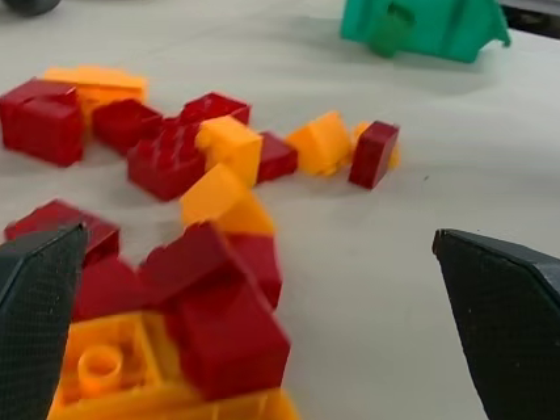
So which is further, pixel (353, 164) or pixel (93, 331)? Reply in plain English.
Pixel (353, 164) is deeper.
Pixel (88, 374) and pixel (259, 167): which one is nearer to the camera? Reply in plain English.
Pixel (88, 374) is the nearer one.
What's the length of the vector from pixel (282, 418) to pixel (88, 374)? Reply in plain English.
Approximately 2.3 in.
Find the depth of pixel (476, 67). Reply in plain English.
Pixel (476, 67) sits about 22.1 in away.
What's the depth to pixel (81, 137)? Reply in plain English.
11.2 in from the camera.
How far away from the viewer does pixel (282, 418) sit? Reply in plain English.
It's about 6.0 in away.
